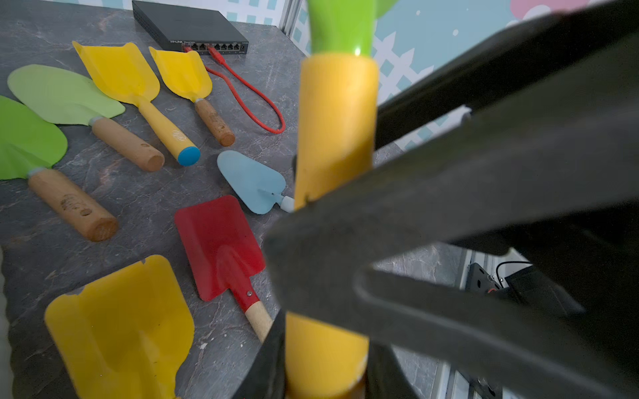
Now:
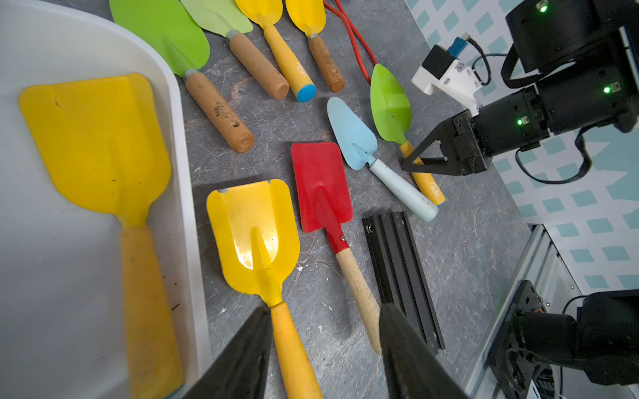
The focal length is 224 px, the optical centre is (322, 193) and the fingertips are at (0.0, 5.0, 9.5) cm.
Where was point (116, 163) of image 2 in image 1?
out of view
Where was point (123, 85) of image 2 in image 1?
out of view
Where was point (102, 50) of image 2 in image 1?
out of view
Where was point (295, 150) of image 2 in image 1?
[178, 216]
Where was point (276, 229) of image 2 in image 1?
[162, 311]
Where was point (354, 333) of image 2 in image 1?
out of view
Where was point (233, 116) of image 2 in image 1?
[84, 205]
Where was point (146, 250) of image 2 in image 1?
out of view
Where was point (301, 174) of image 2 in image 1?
[189, 239]
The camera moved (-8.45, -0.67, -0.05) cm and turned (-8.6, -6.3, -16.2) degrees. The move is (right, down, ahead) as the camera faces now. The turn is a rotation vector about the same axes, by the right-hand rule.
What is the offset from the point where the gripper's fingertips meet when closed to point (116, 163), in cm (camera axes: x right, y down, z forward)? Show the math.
Same point in image 1: out of view, so can't triangulate
Estimated depth ≈ 16.3 cm
Right of the camera ≈ -15.1 cm
Down from the camera ≈ -2.0 cm
From the fingertips = (right, down, depth) - fingertips = (-15.1, -2.0, 16.3) - (0.0, 5.0, 9.5) = (-15.1, -7.0, 6.8) cm
Would closing now pinch that exact spot? no
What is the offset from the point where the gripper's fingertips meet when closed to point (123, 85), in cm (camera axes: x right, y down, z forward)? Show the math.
Same point in image 1: out of view, so can't triangulate
Estimated depth ≈ 16.0 cm
Right of the camera ≈ -14.3 cm
Down from the camera ≈ -7.2 cm
From the fingertips = (right, down, depth) - fingertips = (-14.3, -7.2, 16.0) - (0.0, 5.0, 9.5) = (-14.3, -12.2, 6.5) cm
Would closing now pinch that exact spot? no
